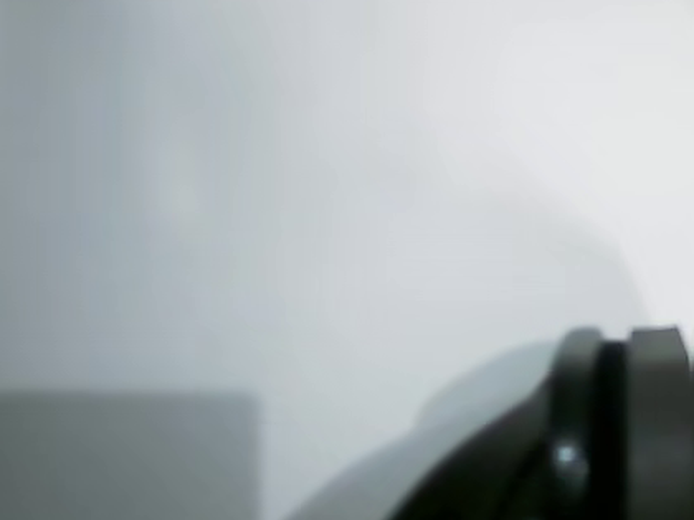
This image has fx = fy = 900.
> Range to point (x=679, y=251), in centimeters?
Along the camera's viewing axis, point (x=679, y=251) is 12.3 cm out.
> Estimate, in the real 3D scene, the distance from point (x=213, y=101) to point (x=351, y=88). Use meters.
The distance of point (x=213, y=101) from point (x=351, y=88) is about 0.020 m.
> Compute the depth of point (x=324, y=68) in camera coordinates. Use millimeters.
The depth of point (x=324, y=68) is 145 mm.
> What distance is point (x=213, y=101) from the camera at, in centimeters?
In this image, the depth of point (x=213, y=101) is roughly 14.7 cm.
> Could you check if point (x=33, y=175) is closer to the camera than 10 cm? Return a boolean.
False
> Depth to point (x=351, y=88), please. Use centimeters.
The distance between the lens and point (x=351, y=88) is 14.3 cm.
